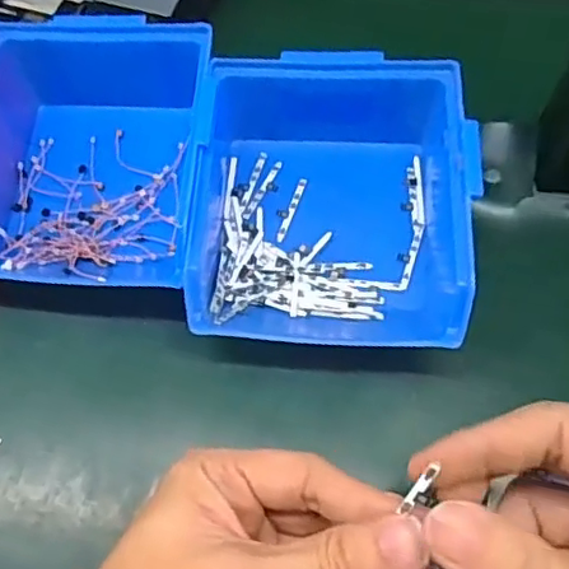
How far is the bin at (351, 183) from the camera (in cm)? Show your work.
Edge pixels: (190, 191), (483, 191)
Real span ≈ 14.4 cm
Span in pixels = 483 - 190 = 293 px
Focal length ≈ 710 px
Depth = focal length × real span / span in pixels = 710 × 14.4 / 293 = 34.9 cm
